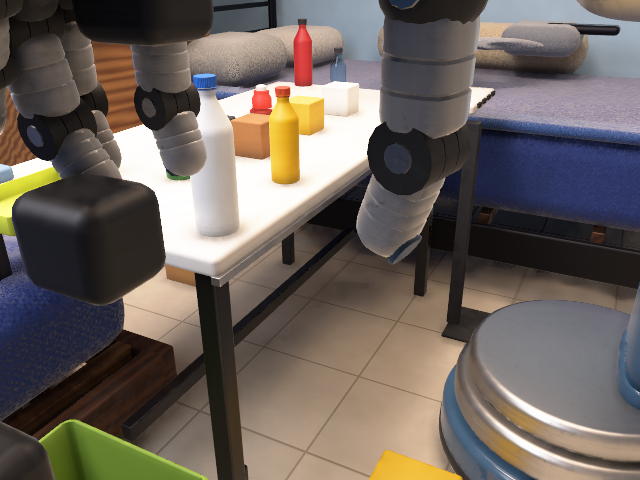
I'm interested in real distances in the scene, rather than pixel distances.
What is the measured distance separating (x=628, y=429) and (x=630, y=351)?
15.9 cm

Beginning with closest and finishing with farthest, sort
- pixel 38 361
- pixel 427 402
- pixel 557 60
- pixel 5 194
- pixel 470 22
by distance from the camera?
pixel 470 22
pixel 5 194
pixel 38 361
pixel 427 402
pixel 557 60

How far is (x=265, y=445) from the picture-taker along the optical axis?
4.834ft

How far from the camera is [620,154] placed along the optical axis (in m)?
1.788

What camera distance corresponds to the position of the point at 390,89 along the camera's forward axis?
16.9cm

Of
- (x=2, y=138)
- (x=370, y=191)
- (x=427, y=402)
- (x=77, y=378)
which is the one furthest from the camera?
(x=2, y=138)

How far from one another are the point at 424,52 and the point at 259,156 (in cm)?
111.7

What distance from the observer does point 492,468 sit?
1.216 meters

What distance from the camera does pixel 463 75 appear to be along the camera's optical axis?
166 millimetres

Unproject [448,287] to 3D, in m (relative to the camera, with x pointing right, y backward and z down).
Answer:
(0.485, -2.190, 0.179)

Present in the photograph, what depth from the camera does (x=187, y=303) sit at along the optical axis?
6.887 ft

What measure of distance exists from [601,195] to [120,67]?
175.1 centimetres

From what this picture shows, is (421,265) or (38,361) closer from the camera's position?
(38,361)

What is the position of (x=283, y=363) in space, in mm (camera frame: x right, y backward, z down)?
(-112, -1778, 378)

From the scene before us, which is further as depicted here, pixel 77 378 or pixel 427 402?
pixel 427 402

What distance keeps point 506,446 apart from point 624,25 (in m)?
2.393

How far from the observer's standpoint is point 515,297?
2120 millimetres

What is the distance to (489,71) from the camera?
2.890 meters

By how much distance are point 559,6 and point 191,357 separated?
243.3cm

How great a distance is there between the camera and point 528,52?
2.565m

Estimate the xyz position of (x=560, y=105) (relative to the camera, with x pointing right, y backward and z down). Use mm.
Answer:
(904, -2181, -506)

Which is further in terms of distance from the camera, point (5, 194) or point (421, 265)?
point (421, 265)

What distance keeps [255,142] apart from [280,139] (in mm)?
185
